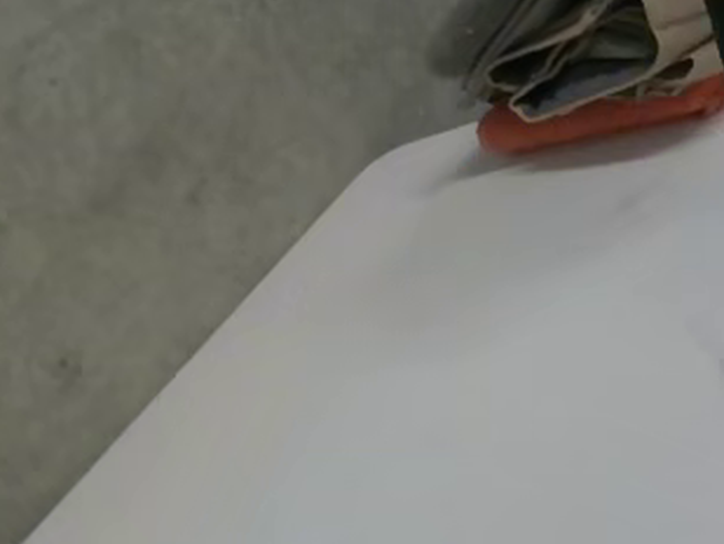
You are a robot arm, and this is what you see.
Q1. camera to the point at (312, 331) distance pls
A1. roughly 71.2 cm

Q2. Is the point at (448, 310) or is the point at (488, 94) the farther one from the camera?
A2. the point at (488, 94)

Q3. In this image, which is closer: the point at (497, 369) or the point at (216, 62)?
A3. the point at (497, 369)

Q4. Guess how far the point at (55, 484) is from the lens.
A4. roughly 71.4 cm

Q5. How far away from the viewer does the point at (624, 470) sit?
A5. roughly 41.3 cm

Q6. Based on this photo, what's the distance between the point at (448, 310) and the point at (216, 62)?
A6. roughly 40.2 cm

